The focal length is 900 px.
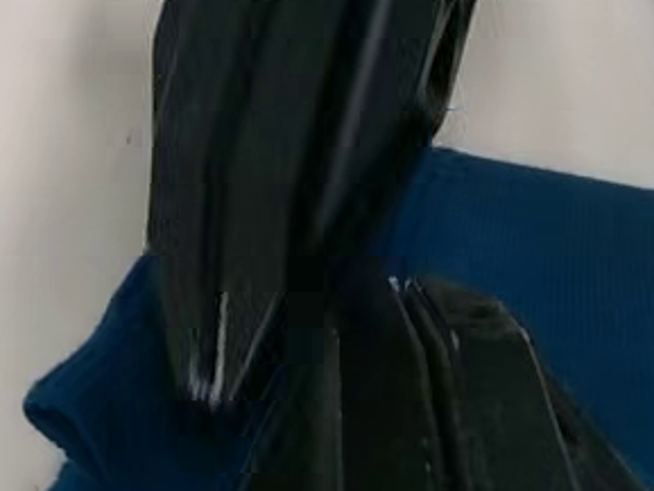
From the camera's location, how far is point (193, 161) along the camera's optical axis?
3.65 inches

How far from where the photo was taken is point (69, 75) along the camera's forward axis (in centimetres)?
19.1

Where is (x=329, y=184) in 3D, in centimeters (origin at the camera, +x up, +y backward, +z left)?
(0.6, -8.7, 0.0)

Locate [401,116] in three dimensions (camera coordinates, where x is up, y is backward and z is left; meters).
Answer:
(0.013, -0.089, -0.007)

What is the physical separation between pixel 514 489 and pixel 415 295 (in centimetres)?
2.6

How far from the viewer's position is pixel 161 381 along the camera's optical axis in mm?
111

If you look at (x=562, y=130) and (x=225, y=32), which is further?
(x=562, y=130)

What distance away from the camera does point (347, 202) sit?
0.289 ft

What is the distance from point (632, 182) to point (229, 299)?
0.340ft

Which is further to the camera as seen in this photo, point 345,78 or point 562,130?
point 562,130

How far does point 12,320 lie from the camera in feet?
0.527

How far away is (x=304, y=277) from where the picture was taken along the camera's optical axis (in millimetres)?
88

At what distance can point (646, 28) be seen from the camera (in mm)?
187

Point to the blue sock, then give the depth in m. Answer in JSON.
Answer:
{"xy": [596, 286], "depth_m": 0.141}

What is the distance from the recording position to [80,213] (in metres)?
0.173

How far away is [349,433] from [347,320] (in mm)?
16

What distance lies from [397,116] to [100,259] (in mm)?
93

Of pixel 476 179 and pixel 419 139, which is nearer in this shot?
pixel 419 139
